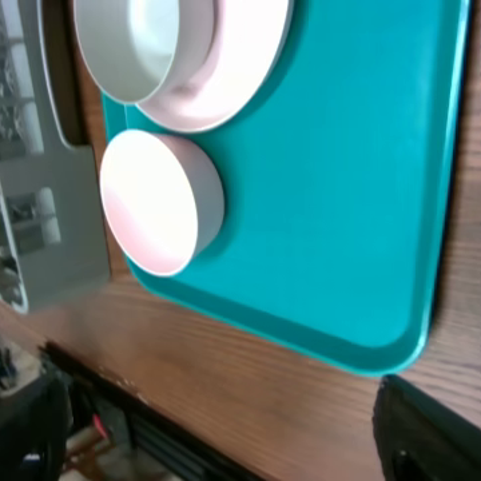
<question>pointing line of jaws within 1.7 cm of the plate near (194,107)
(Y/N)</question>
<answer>N</answer>
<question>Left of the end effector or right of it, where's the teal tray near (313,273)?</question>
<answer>Right, no doubt.</answer>
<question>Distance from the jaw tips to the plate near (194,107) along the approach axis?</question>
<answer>26.9 cm or so.</answer>
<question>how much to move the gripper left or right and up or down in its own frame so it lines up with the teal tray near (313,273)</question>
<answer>The gripper should go 6.8 cm to the right and 8.4 cm down.</answer>
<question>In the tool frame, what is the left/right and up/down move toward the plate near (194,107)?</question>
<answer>Aligning the claw with the plate near (194,107) in the gripper's own frame takes 2.1 cm to the left and 2.5 cm up.</answer>
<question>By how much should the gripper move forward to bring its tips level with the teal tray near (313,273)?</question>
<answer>Looks like 20.8 cm.</answer>
